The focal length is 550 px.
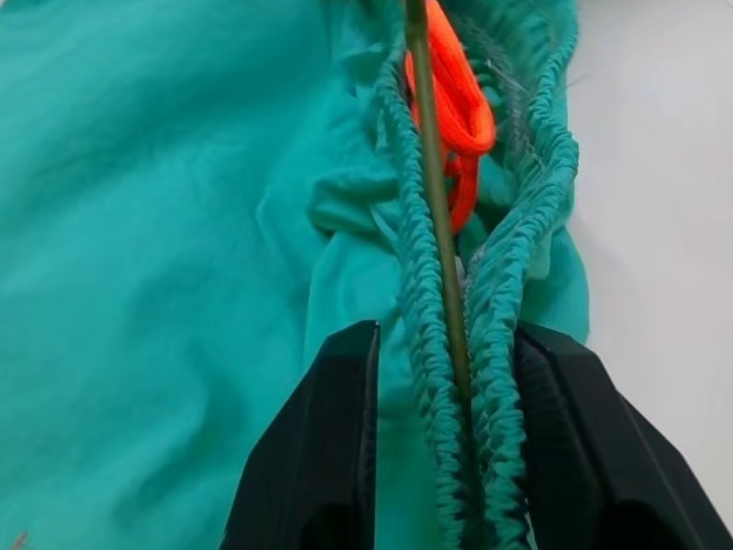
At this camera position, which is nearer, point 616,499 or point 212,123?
point 616,499

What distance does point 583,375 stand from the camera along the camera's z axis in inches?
2.71

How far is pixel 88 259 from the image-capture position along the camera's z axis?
5.73 inches

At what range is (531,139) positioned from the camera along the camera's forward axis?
0.13m

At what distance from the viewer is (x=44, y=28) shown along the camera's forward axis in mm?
203

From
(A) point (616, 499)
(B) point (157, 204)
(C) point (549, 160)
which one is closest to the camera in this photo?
(A) point (616, 499)

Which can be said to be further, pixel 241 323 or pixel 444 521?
pixel 241 323

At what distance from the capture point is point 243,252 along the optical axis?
158 mm

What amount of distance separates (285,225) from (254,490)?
0.11 metres

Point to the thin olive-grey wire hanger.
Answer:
(431,189)

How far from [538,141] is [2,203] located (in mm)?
141

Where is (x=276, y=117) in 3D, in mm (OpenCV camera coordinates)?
(-30, -52, 181)

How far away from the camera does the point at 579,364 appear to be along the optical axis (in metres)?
0.07

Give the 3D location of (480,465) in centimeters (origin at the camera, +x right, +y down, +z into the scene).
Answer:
(1.6, 2.7, 7.5)

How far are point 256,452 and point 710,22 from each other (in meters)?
0.30

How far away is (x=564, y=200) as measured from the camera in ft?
0.35

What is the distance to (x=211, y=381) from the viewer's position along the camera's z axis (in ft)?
0.44
